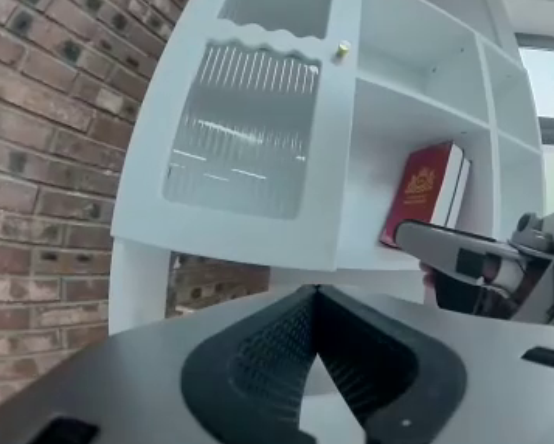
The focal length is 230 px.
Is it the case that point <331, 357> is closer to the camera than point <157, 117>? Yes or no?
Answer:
yes
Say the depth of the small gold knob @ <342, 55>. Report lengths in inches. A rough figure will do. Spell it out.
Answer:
eleven inches
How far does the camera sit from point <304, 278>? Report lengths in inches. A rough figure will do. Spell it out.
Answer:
forty-three inches
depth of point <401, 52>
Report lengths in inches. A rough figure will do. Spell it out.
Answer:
twenty-one inches
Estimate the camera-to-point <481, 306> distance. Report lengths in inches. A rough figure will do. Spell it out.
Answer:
seven inches
